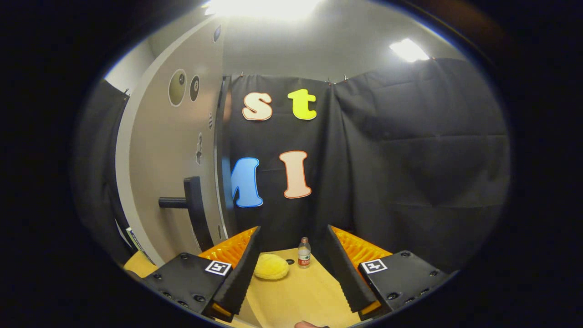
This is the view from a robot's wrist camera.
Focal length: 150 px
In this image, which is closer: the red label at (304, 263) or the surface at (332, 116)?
The red label at (304, 263) is closer to the camera.
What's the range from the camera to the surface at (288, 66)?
It's about 43.0 in away.
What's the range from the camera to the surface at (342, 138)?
I'd say 44.7 in.
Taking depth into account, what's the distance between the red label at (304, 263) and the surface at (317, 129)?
Looks like 42.6 in.
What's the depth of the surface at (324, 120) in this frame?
The camera is 46.0 in from the surface at (324, 120).
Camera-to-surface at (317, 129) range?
About 45.3 in from the camera.
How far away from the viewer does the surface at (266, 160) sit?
Its depth is about 41.1 in.
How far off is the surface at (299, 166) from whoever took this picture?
It's 43.6 in away.
